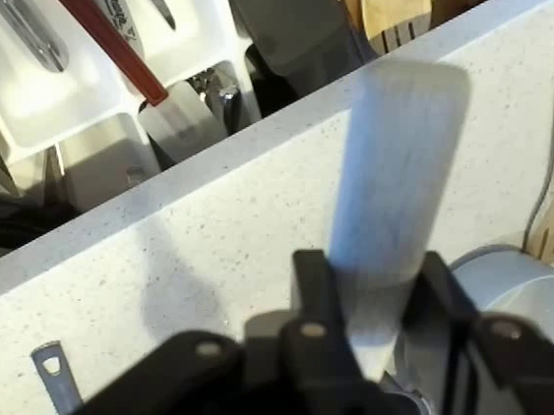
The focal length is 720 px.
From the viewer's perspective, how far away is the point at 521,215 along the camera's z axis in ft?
2.220

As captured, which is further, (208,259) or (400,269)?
(208,259)

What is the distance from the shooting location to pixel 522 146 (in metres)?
0.625

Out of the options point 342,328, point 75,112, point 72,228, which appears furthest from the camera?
point 75,112

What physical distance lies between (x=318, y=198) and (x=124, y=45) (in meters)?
0.181

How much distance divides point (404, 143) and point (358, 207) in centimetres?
1.7

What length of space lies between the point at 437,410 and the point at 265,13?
0.463 metres

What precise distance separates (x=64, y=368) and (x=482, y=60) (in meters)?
0.380

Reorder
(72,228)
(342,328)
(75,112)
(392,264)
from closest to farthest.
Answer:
1. (342,328)
2. (392,264)
3. (72,228)
4. (75,112)

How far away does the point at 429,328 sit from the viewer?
0.487ft

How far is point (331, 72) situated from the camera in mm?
596

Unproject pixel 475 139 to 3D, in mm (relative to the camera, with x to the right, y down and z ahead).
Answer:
(159, -55, 594)

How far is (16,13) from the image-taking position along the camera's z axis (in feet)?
1.652

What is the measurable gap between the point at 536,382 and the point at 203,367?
0.049m

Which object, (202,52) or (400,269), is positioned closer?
(400,269)

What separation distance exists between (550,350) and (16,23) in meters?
0.474

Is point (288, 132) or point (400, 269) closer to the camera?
point (400, 269)

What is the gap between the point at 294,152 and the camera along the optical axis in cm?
50.6

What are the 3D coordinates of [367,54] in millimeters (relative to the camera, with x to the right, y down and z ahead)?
(74, -127, 610)

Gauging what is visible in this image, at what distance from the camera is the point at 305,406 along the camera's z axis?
9.9cm

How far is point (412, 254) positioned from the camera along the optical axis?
0.154m

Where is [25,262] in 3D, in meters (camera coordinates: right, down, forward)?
(-0.164, 0.036, 0.460)

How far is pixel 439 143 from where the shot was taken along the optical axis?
0.141m
